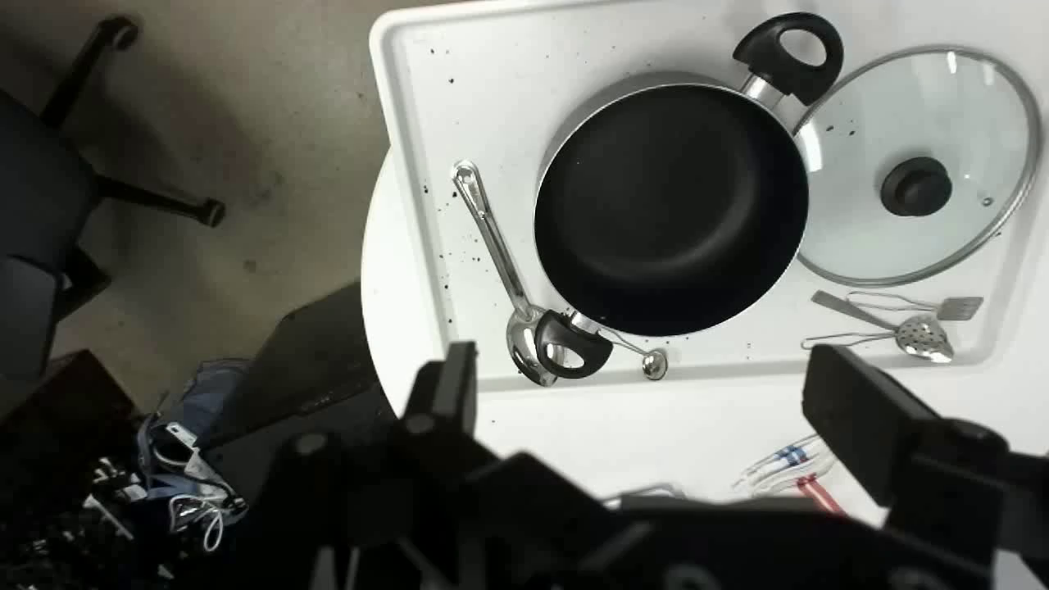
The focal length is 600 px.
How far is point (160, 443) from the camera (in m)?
1.609
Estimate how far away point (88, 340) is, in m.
1.771
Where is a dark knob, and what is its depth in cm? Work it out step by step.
Location: (915, 187)
Edge pixels: (916, 157), (916, 215)
Size in pixels = 215 - 157 = 58 px
Real size ≈ 5.7 cm
Depth = focal length · real size / size in pixels = 600 · 5.7 / 58 = 59.0 cm
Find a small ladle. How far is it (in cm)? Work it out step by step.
Location: (486, 224)
Edge pixels: (472, 163), (545, 386)
Size in pixels = √((545 - 472)² + (386 - 163)²) = 235 px
Real size ≈ 28.2 cm
Depth = focal length · real size / size in pixels = 600 · 28.2 / 235 = 72.0 cm
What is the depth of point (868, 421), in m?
0.133
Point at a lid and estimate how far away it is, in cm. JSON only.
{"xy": [919, 138], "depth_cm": 60.1}
